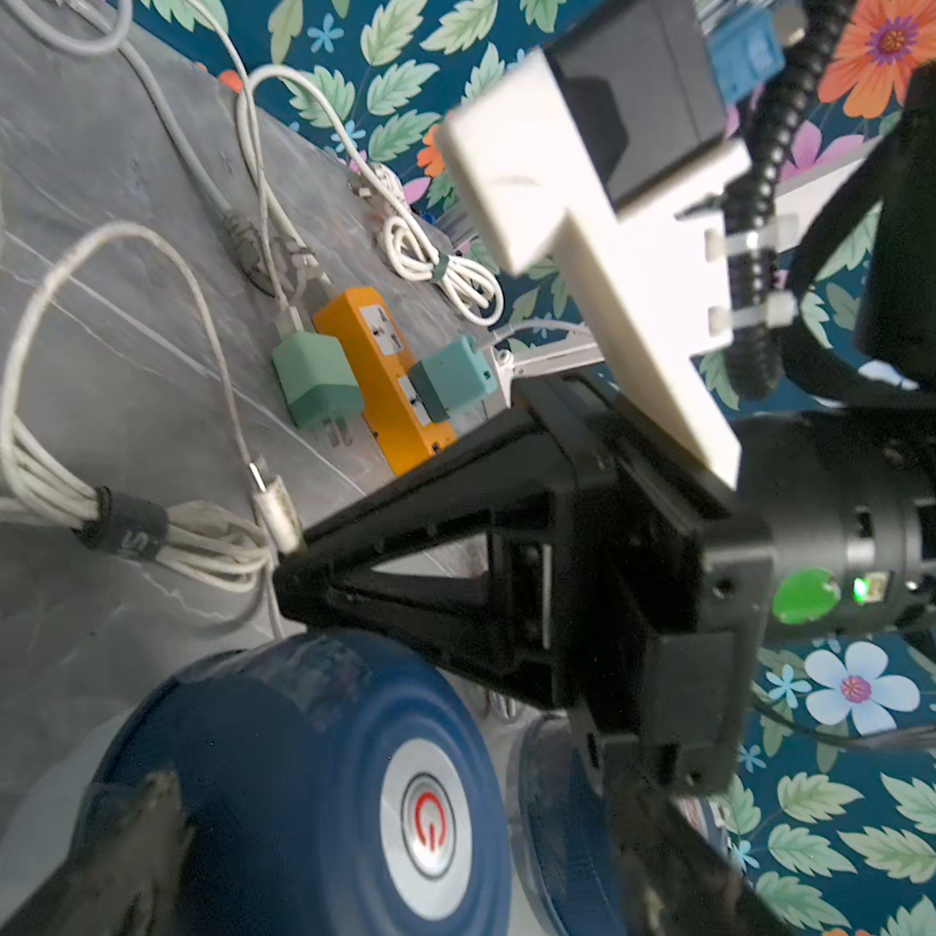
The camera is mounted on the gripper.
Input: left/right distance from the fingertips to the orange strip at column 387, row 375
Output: Probably 13 millimetres left.
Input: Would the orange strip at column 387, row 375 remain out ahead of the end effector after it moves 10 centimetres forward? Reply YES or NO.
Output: YES
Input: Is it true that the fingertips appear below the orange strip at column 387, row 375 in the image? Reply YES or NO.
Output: YES.
